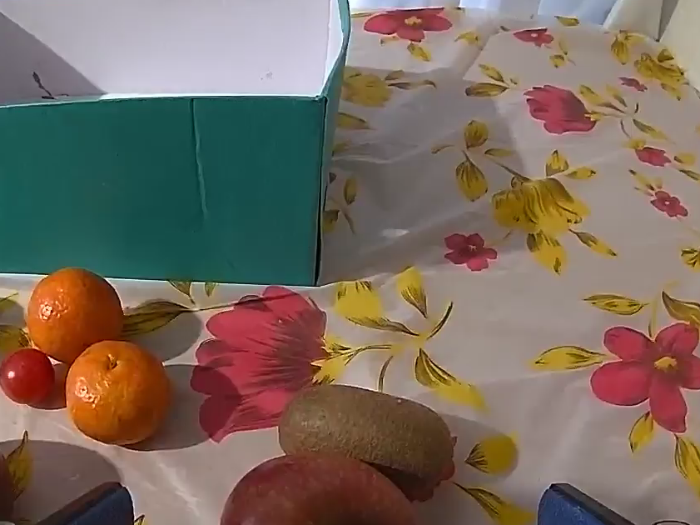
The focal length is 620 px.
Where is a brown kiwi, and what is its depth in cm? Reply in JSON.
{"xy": [387, 432], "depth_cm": 22.3}
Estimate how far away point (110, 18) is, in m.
0.390
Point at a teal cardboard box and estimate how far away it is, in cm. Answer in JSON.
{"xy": [132, 119], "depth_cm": 23.7}
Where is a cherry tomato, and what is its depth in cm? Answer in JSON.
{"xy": [26, 375], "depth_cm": 25.3}
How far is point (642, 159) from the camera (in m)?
0.435
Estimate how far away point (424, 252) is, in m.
0.341
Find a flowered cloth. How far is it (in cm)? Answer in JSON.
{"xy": [567, 255], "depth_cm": 35.2}
